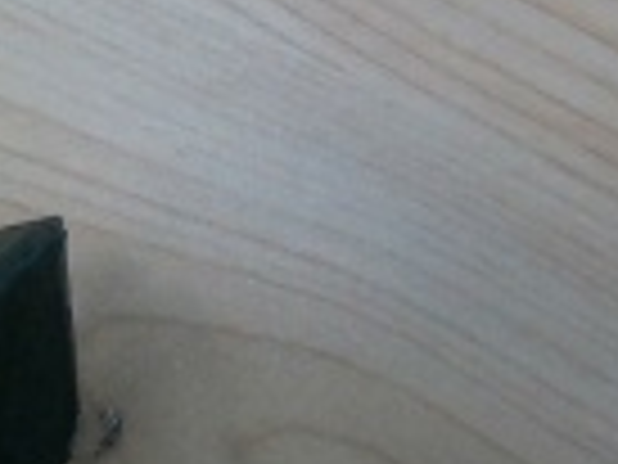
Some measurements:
<question>Distance from pixel (187, 430) to pixel (87, 331)? Give it in cm.</question>
<answer>approx. 1.6 centimetres</answer>
<question>Distance from pixel (78, 272) to pixel (372, 159)? Give it in cm.</question>
<answer>approx. 3.6 centimetres</answer>
<question>Distance from pixel (87, 412) to pixel (548, 24)? Give it in cm.</question>
<answer>approx. 7.2 centimetres</answer>
<question>Estimate the camera's range to pixel (187, 430). Give it in cm.</question>
<answer>approx. 10.2 centimetres</answer>
<question>How far back from the lens is pixel (372, 159)? Give it in cm.</question>
<answer>approx. 11.5 centimetres</answer>
<question>What depth would a depth sensor at the camera report for pixel (78, 272)? Give it in cm.</question>
<answer>approx. 11.1 centimetres</answer>
